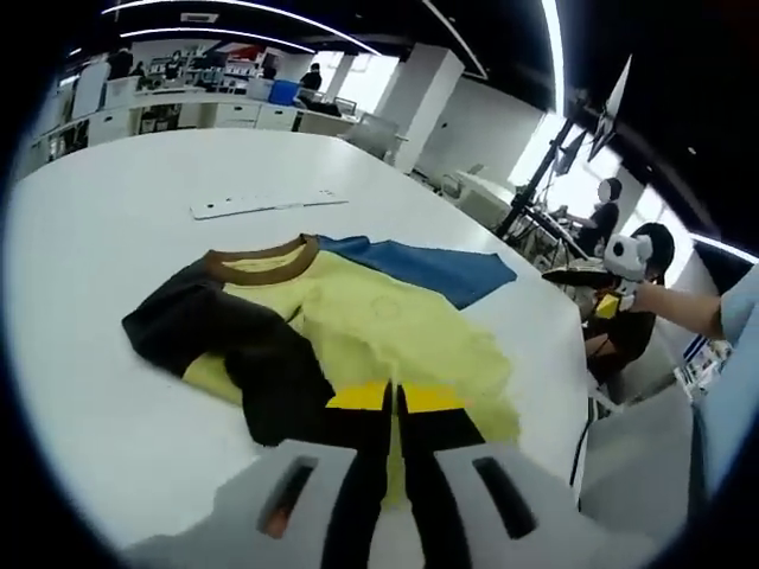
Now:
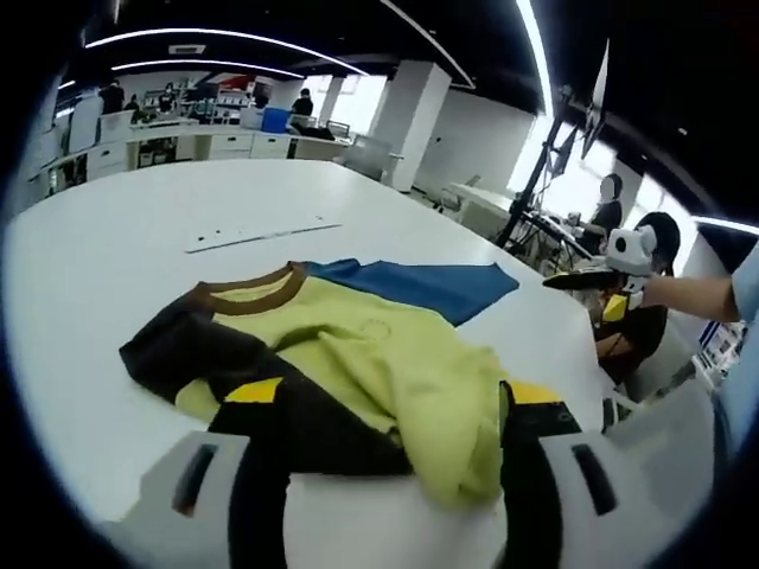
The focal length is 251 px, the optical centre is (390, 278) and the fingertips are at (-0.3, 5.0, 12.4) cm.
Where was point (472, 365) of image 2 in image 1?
[475, 350]
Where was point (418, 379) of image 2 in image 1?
[425, 360]
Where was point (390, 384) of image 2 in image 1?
[397, 365]
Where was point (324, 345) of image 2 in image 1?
[334, 320]
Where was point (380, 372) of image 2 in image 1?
[387, 352]
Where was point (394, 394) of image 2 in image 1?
[402, 373]
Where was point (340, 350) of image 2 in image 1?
[350, 326]
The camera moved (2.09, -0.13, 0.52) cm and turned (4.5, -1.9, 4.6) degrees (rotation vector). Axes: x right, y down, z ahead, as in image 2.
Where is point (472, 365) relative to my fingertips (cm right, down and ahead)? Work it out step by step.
Match in image 1: (475, 350)
Lens distortion: small
With the camera's turn undone = (475, 350) rotated by (-4.5, 1.9, -4.6) degrees = (493, 365)
Parallax in x = 493 - 472 = 21 px
Pixels from centre = 493 - 390 = 103 px
Depth = (focal length * move right - pixels from centre * move ahead) / parallax = (251 * 2.09 - 103 * 0.52) / 21 = (524.59 - 53.56) / 21 = 471.03 / 21 = 22.4 cm
Right of the camera ≈ 8.0 cm
Down from the camera ≈ 8.5 cm
From the fingertips = (right, down, depth) - fingertips = (8.0, 8.5, 22.4) - (-0.3, 5.0, 12.4) = (8.3, 3.5, 10.0) cm
If I closed now, would that point be between the fingertips? no
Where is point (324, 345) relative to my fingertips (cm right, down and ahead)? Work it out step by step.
Match in image 1: (334, 320)
Lens distortion: too large to triangulate
Depth ≈ 21.1 cm
Right of the camera ≈ -5.9 cm
Down from the camera ≈ 6.0 cm
From the fingertips = (right, down, depth) - fingertips = (-5.9, 6.0, 21.1) - (-0.3, 5.0, 12.4) = (-5.6, 1.0, 8.7) cm
If I closed now, would that point be between the fingertips? no
